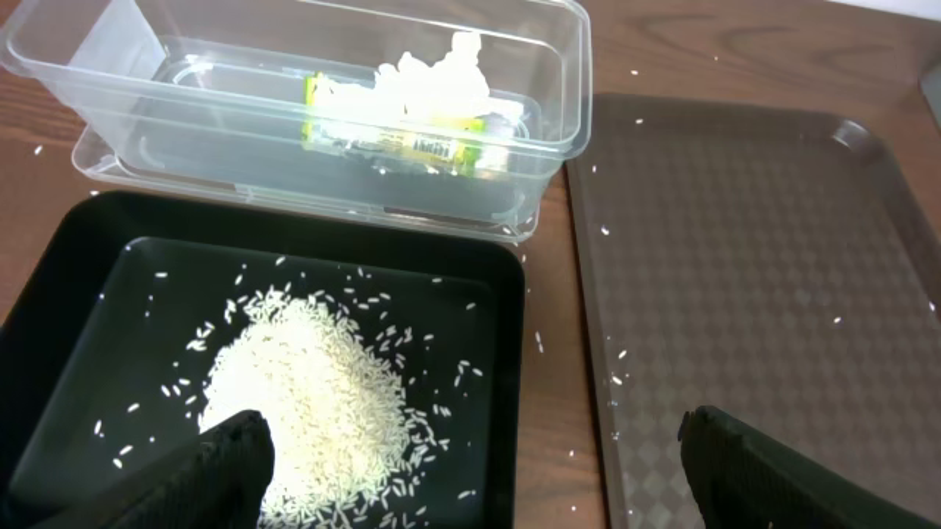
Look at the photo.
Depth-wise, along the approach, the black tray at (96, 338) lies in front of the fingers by 0.165 m.
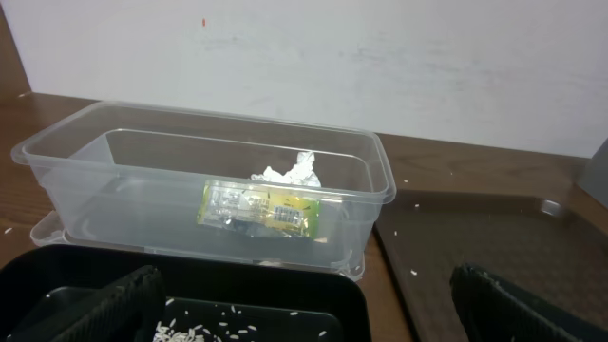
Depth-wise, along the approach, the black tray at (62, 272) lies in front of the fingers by 0.121 m.
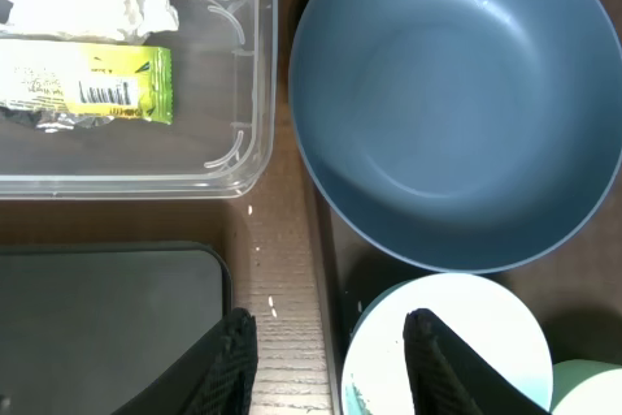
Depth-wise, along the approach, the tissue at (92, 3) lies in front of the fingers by 0.170 m.
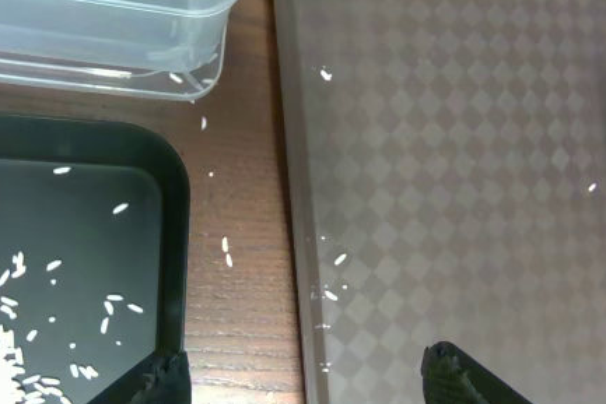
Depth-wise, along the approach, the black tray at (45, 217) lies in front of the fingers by 0.100 m.
